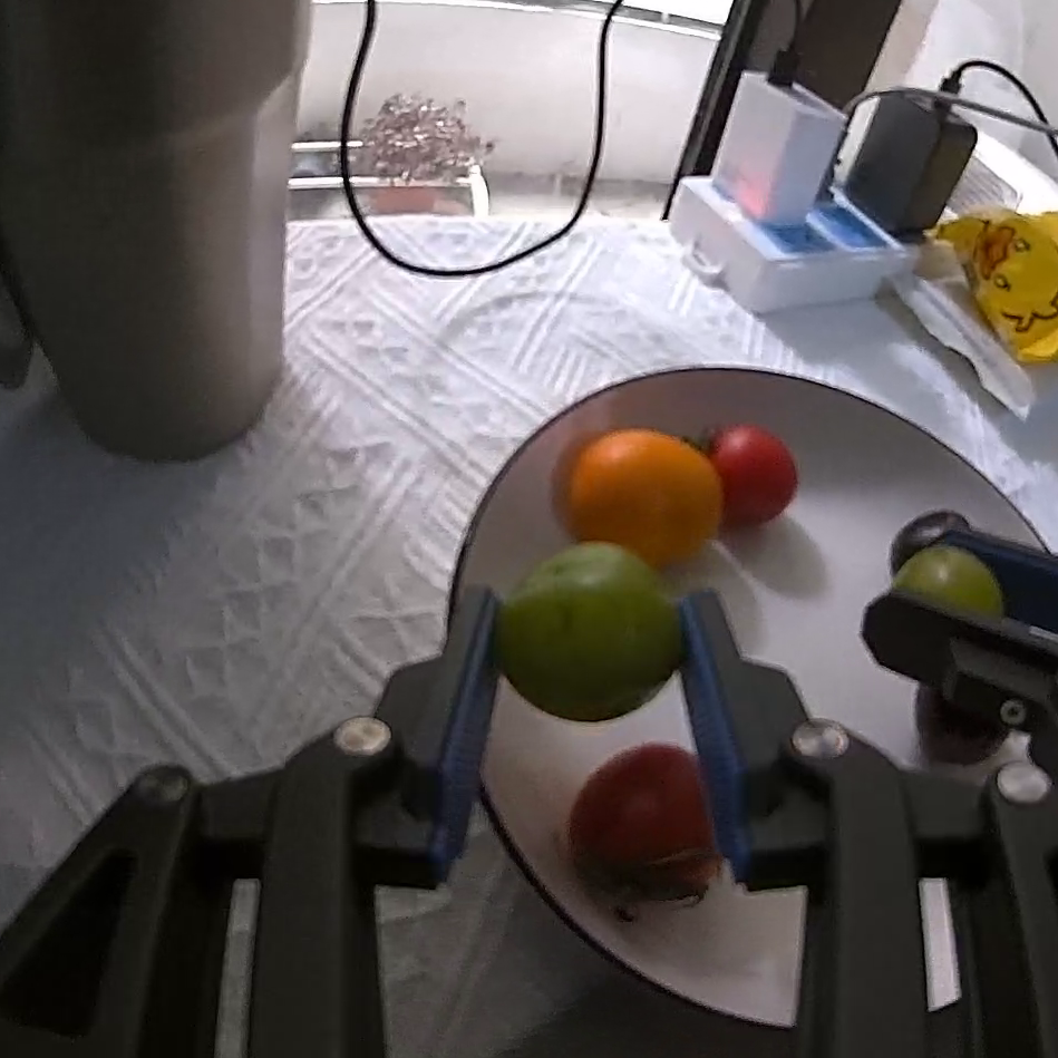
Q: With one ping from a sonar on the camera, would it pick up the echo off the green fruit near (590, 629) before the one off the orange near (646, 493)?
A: yes
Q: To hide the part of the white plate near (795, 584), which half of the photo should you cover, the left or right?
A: right
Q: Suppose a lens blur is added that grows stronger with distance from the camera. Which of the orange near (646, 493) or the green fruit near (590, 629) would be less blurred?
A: the green fruit
